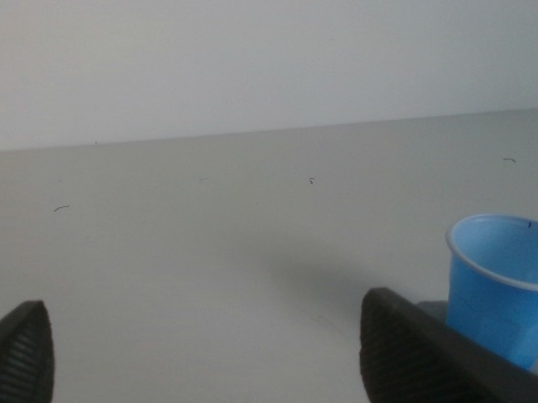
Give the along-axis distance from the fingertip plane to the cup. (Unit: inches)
5.0
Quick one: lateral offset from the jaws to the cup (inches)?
6.2 right
